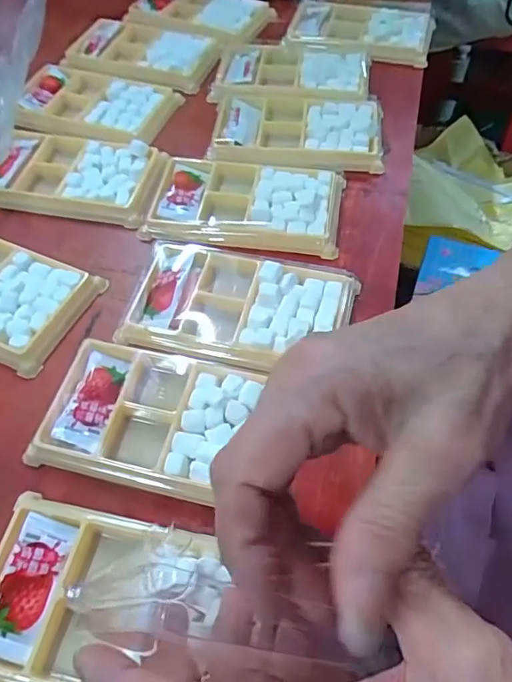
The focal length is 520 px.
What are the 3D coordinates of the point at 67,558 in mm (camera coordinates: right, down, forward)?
(-89, 102, 242)

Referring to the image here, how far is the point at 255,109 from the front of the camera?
43.3cm

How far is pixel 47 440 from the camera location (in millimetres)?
271

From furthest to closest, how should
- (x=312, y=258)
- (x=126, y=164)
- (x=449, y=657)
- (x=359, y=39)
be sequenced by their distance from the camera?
(x=359, y=39) > (x=126, y=164) > (x=312, y=258) > (x=449, y=657)

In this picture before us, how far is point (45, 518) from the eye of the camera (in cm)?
25.0

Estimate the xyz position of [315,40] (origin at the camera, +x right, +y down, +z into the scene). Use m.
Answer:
(0.056, -0.282, 0.484)

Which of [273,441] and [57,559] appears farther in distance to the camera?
[57,559]

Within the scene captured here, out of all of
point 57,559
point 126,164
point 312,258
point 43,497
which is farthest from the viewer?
point 126,164

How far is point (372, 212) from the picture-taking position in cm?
37.0

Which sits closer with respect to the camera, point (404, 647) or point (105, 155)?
point (404, 647)

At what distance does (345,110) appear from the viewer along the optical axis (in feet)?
1.369

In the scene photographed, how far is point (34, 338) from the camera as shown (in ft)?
1.005

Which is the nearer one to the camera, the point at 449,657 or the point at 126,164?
the point at 449,657

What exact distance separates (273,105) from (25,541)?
367 millimetres

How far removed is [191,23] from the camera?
497mm

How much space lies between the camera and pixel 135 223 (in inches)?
14.50

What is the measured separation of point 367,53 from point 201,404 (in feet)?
1.239

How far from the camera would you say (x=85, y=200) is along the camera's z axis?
36.6cm

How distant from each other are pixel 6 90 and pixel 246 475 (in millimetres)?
427

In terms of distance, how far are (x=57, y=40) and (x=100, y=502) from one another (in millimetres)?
477

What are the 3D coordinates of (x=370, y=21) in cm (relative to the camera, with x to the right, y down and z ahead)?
(10.8, -30.1, 48.5)

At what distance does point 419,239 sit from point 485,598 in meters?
0.615

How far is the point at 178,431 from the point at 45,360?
0.098 meters
